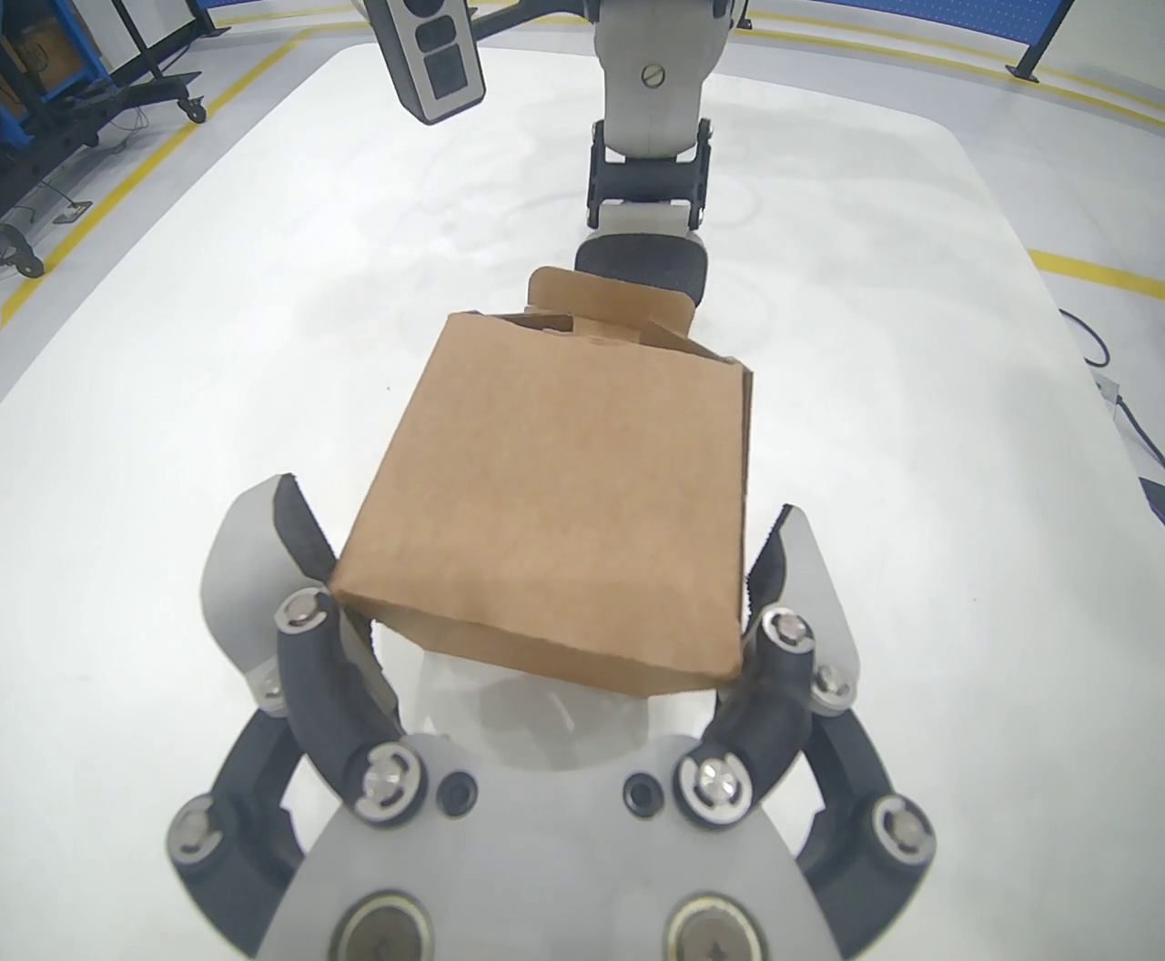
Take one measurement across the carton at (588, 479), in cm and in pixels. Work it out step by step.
Real span: about 7.9 cm
Endpoints: (394, 435), (744, 515)
Apparent span = sqrt((744 - 394)^2 + (515 - 435)^2) = 359 px
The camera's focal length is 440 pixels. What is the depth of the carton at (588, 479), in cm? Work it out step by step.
Distance = focal length * real span / apparent span = 440 * 7.9 / 359 = 9.7 cm
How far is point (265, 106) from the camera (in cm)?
167.4
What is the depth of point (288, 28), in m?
2.17
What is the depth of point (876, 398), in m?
0.21
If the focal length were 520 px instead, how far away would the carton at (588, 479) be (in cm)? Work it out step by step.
Distance = focal length * real span / apparent span = 520 * 7.9 / 359 = 11.4 cm
